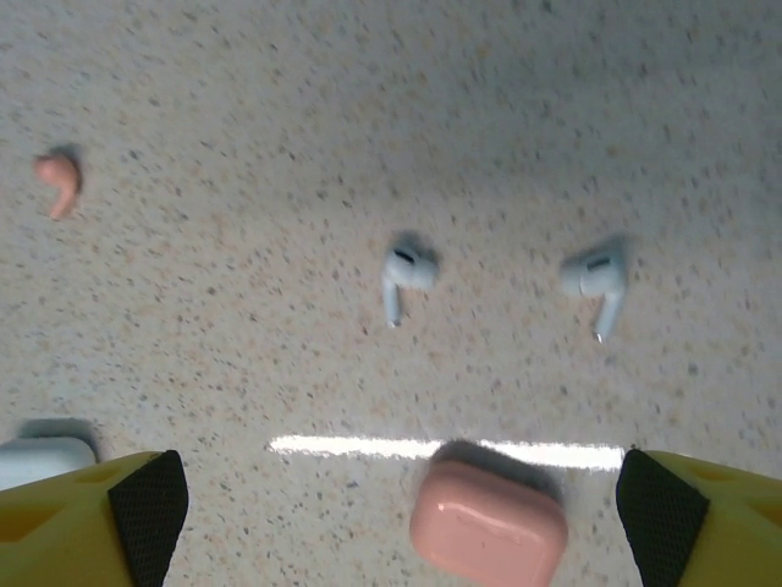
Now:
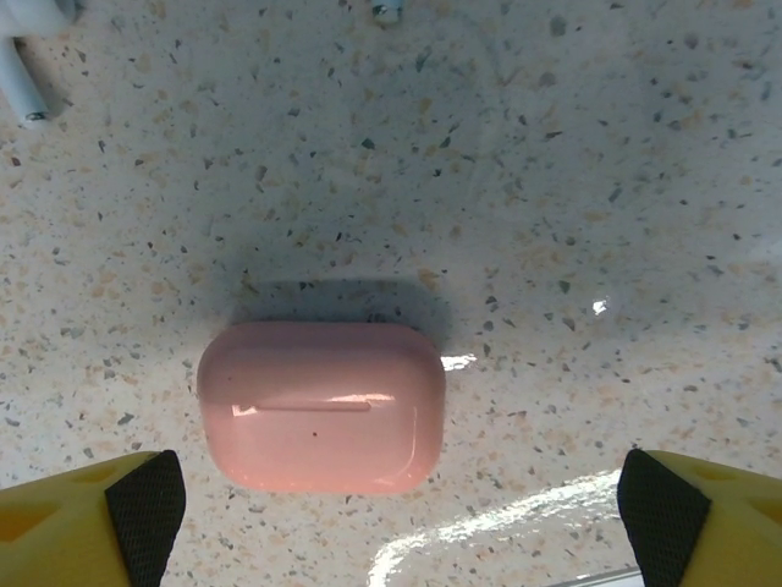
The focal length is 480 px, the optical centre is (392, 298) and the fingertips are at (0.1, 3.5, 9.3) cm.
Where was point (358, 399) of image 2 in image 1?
[513, 533]
